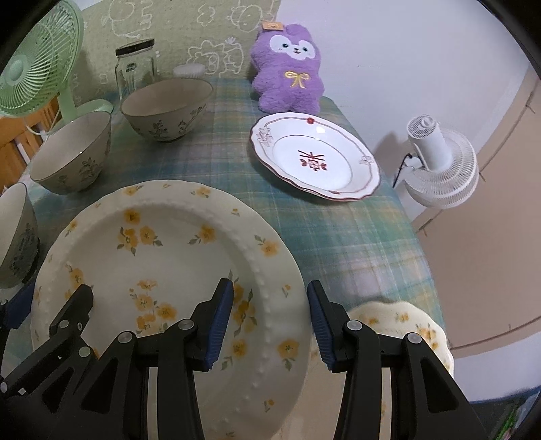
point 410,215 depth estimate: 1.070 meters.
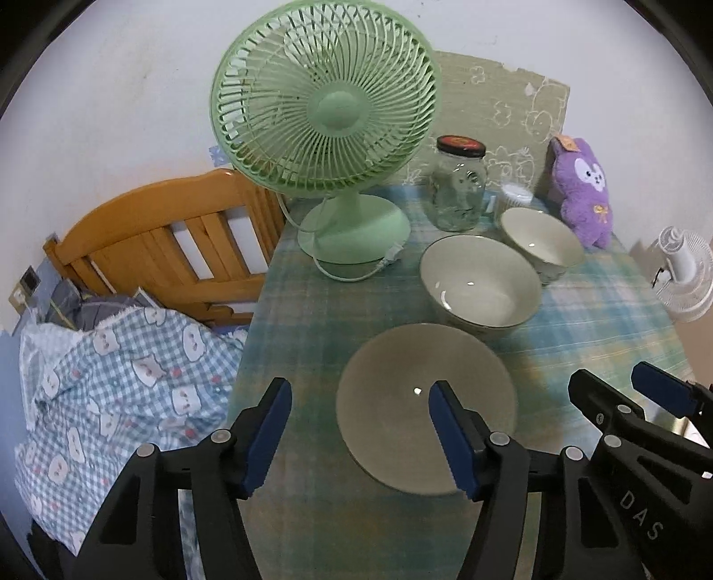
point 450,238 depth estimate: 0.276 meters.
